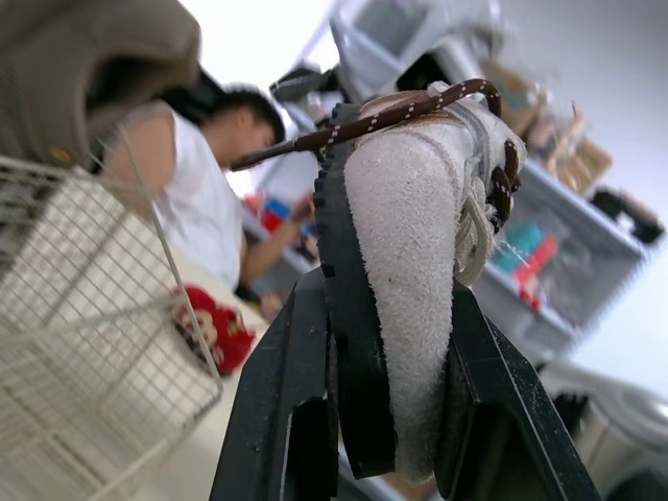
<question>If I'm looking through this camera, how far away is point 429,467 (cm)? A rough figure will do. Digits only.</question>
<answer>7</answer>
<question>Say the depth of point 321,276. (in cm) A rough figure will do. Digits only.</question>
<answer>8</answer>
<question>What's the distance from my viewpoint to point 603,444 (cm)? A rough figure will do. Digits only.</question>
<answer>25</answer>
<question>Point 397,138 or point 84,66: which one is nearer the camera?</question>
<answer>point 397,138</answer>
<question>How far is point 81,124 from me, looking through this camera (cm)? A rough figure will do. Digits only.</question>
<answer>20</answer>
